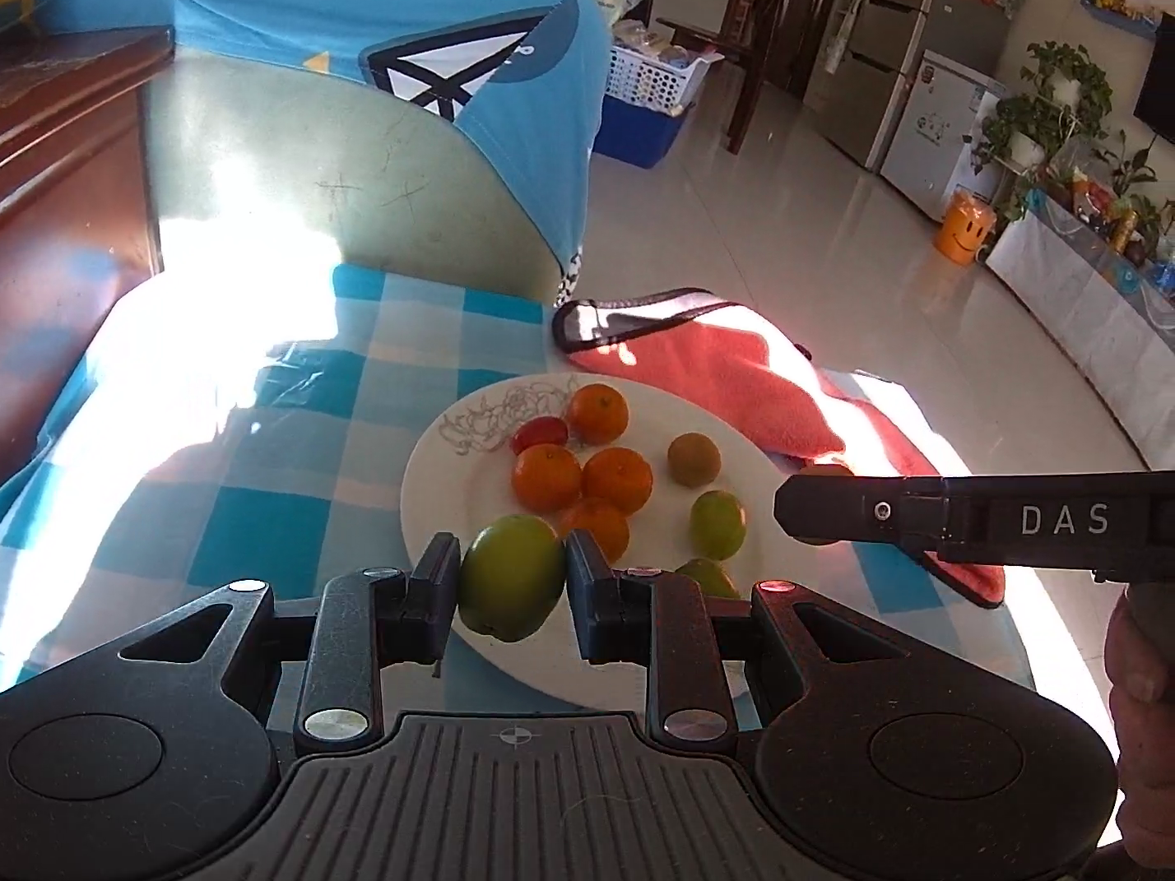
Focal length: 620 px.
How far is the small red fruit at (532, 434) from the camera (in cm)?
31.5
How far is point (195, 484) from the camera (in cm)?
26.5
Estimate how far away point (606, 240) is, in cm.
130.9
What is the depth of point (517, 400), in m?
0.334
